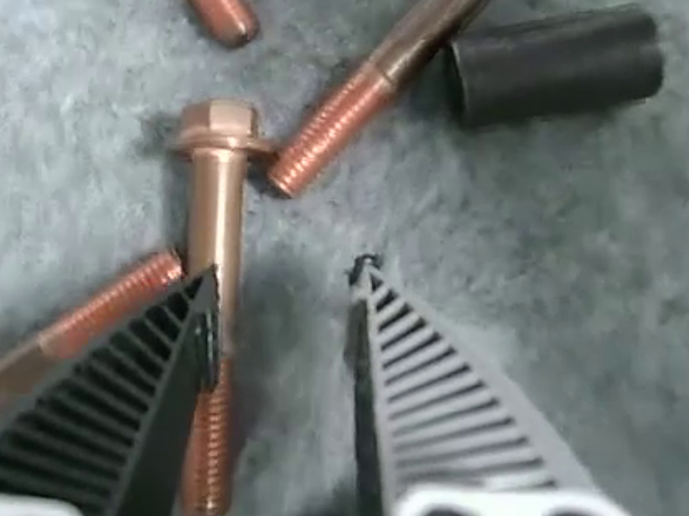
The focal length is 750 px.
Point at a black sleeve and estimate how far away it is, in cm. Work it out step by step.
Pixel: (558, 65)
Edge pixels: (547, 17), (560, 115)
Size in pixels = √((560 − 547)² + (115 − 17)²) = 99 px
Physical size ≈ 1.8 cm
Depth = focal length × physical size / size in pixels = 750 × 1.8 / 99 = 13.6 cm
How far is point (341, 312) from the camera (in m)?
0.141
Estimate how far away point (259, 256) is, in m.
0.146
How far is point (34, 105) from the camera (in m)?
0.162
